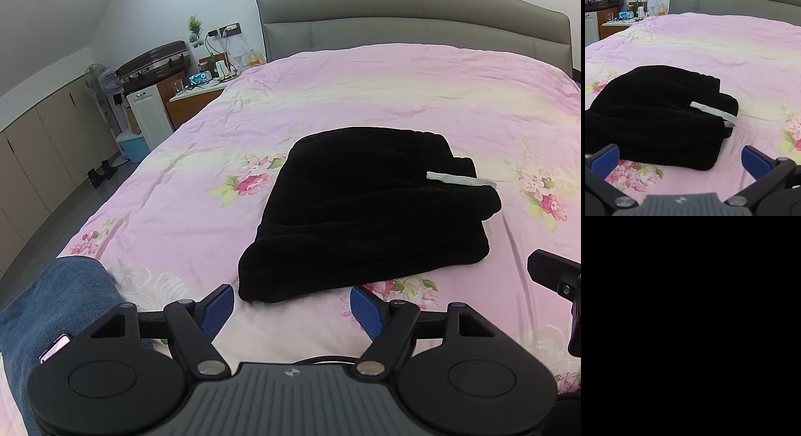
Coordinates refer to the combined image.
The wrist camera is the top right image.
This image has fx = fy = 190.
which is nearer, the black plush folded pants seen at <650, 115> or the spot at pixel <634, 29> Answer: The black plush folded pants seen at <650, 115>, it seems.
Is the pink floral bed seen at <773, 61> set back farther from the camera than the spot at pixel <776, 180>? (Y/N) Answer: Y
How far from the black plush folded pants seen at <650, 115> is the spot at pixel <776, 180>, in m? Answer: Best guess: 0.313 m.
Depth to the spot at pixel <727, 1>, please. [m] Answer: It's 1.434 m away.
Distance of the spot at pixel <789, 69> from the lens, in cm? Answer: Close to 69.1 cm.
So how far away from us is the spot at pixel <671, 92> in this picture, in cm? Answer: That's 42.2 cm.
